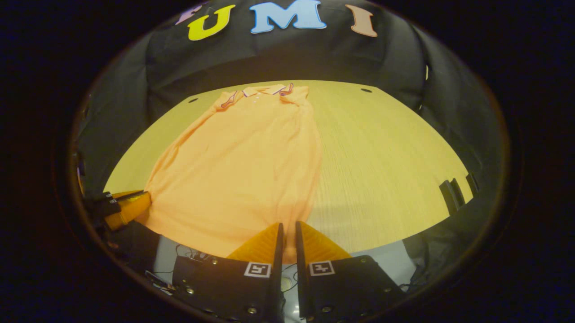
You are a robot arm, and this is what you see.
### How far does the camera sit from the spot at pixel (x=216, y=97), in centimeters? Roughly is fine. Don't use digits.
forty-nine centimetres

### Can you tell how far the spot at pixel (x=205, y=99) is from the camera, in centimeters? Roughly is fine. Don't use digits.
forty-eight centimetres

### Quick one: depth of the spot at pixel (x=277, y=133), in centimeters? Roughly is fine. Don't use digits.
twenty-seven centimetres

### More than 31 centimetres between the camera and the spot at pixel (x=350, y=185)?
no

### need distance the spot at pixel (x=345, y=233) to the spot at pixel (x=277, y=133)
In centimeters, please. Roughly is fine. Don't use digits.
twenty-two centimetres

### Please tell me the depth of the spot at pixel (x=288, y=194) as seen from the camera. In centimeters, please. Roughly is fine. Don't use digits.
eighteen centimetres

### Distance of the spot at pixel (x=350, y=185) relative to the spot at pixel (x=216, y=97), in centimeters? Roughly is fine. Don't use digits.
sixty-one centimetres

